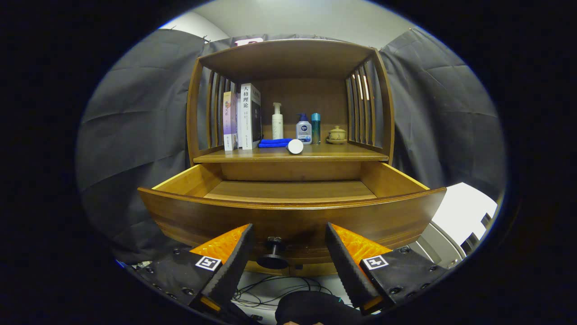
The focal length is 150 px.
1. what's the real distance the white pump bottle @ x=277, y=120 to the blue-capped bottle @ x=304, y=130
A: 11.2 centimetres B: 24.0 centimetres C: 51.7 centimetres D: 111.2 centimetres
A
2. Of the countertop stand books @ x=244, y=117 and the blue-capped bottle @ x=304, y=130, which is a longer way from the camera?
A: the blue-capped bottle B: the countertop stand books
A
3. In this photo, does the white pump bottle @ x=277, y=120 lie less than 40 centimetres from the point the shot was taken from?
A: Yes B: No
B
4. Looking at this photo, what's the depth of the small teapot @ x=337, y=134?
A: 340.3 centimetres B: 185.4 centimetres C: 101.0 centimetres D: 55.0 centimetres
D
